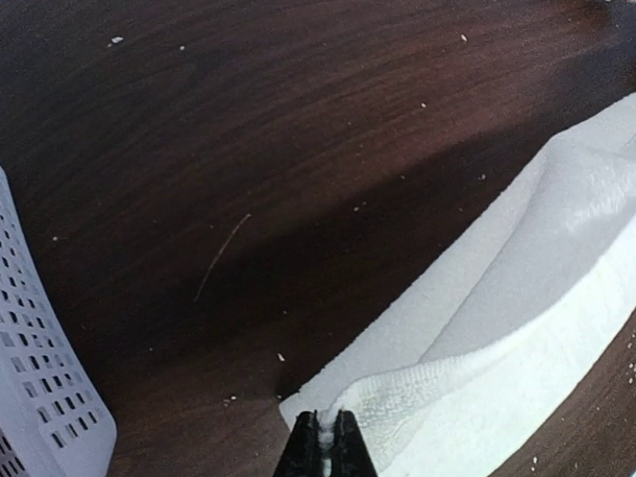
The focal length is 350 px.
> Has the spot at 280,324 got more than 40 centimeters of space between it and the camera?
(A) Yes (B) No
(B)
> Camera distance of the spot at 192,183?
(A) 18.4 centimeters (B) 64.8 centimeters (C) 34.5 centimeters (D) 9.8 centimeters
(A)
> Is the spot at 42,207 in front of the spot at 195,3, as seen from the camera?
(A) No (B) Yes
(B)
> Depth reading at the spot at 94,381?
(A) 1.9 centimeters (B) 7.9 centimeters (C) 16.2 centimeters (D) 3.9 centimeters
(C)
